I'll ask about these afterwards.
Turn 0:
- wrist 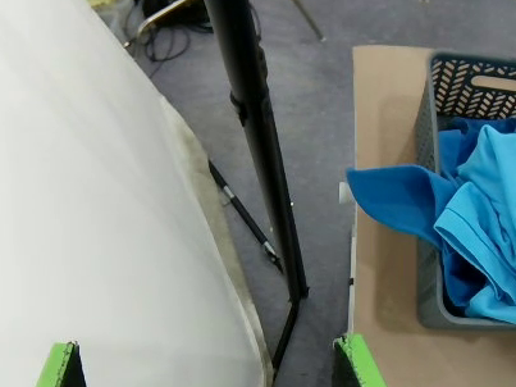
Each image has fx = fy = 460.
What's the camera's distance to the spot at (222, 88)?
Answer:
Along the camera's viewing axis, the spot at (222, 88) is 172.8 centimeters out.
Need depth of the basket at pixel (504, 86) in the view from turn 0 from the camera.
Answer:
The depth of the basket at pixel (504, 86) in the view from turn 0 is 52.0 centimeters.
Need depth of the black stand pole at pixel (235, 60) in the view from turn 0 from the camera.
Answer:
Along the camera's viewing axis, the black stand pole at pixel (235, 60) in the view from turn 0 is 30.5 centimeters out.
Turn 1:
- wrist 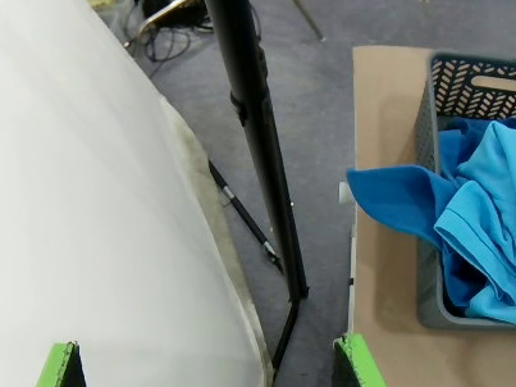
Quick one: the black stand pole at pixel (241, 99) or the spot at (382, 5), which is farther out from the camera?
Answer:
Comparing the black stand pole at pixel (241, 99) and the spot at (382, 5), the more distant object is the spot at (382, 5).
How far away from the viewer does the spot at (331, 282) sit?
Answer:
The camera sees the spot at (331, 282) at a depth of 140.8 centimeters.
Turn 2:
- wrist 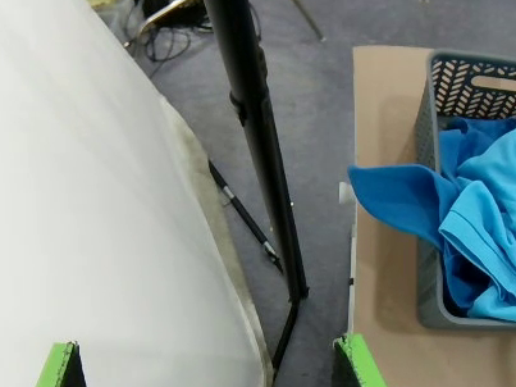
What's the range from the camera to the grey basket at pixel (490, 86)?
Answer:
The estimated depth of the grey basket at pixel (490, 86) from the camera is 53.8 centimeters.
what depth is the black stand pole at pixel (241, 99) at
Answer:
The black stand pole at pixel (241, 99) is at a depth of 34.6 centimeters.
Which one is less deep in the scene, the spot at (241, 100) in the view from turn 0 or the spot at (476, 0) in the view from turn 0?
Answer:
Measured from the camera, the closer of the spot at (241, 100) in the view from turn 0 and the spot at (476, 0) in the view from turn 0 is the spot at (241, 100) in the view from turn 0.
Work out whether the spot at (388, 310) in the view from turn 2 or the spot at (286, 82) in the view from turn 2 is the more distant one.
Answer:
Out of the spot at (388, 310) in the view from turn 2 and the spot at (286, 82) in the view from turn 2, the one further from the camera is the spot at (286, 82) in the view from turn 2.
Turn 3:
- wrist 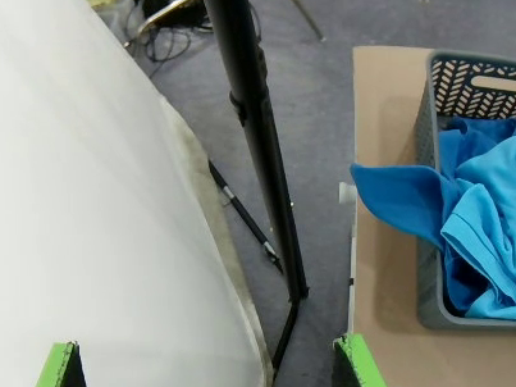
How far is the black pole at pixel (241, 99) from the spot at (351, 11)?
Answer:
The spot at (351, 11) lies at a distance from the black pole at pixel (241, 99) of about 166.3 centimeters.
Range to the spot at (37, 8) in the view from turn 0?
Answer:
The spot at (37, 8) in the view from turn 0 lies at roughly 64.4 centimeters from the camera.
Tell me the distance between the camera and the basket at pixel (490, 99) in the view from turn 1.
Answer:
The estimated depth of the basket at pixel (490, 99) in the view from turn 1 from the camera is 54.2 centimeters.
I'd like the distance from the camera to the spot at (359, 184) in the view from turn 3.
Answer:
The spot at (359, 184) in the view from turn 3 has a depth from the camera of 43.9 centimeters.
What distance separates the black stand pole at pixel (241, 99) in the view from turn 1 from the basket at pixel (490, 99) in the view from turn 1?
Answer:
The Euclidean distance from the black stand pole at pixel (241, 99) in the view from turn 1 to the basket at pixel (490, 99) in the view from turn 1 measures 37.4 centimeters.
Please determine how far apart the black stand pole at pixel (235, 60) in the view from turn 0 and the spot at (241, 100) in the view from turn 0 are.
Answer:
The segment joining the black stand pole at pixel (235, 60) in the view from turn 0 and the spot at (241, 100) in the view from turn 0 has a length of 4.8 centimeters.
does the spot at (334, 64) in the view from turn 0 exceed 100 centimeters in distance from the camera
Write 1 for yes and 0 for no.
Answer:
1
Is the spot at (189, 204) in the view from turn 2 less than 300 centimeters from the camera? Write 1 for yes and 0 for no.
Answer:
1
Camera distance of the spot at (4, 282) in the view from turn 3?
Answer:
Relative to the camera, the spot at (4, 282) in the view from turn 3 sits at a depth of 29.4 centimeters.
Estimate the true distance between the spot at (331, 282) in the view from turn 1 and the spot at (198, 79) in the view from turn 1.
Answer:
The distance separating the spot at (331, 282) in the view from turn 1 and the spot at (198, 79) in the view from turn 1 is roughly 91.3 centimeters.
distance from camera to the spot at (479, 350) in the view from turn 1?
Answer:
The spot at (479, 350) in the view from turn 1 is at a depth of 48.5 centimeters.
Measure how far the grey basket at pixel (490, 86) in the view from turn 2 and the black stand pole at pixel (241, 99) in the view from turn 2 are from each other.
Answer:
Between the grey basket at pixel (490, 86) in the view from turn 2 and the black stand pole at pixel (241, 99) in the view from turn 2, the distance is 37.3 centimeters.
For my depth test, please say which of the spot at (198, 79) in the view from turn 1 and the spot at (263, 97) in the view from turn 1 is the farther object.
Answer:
Of the spot at (198, 79) in the view from turn 1 and the spot at (263, 97) in the view from turn 1, the one with the larger depth is the spot at (198, 79) in the view from turn 1.
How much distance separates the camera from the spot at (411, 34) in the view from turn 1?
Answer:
The distance between the lens and the spot at (411, 34) in the view from turn 1 is 173.3 centimeters.
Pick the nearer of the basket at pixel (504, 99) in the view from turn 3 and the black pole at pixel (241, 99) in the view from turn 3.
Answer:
Depth-wise, of the basket at pixel (504, 99) in the view from turn 3 and the black pole at pixel (241, 99) in the view from turn 3, the nearer is the black pole.
